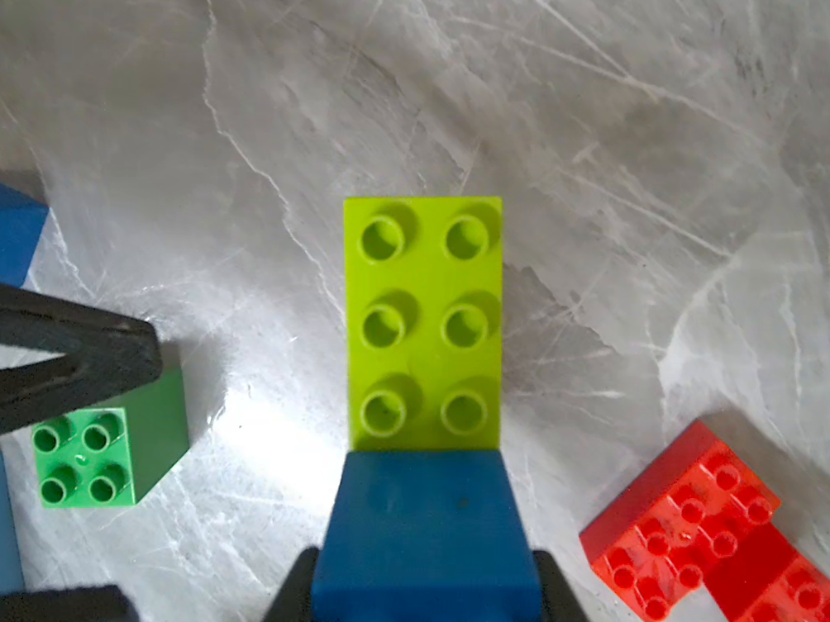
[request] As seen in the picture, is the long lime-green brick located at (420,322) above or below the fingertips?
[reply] The long lime-green brick located at (420,322) appears above the fingertips in the picture.
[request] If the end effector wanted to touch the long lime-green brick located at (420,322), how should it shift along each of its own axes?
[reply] The gripper should go 0.2 centimetres to the left, 2.9 centimetres up and 3.2 centimetres forward.
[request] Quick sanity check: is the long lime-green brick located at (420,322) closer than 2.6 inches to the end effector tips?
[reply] yes
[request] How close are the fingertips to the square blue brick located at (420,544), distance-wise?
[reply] I estimate 1.4 centimetres.
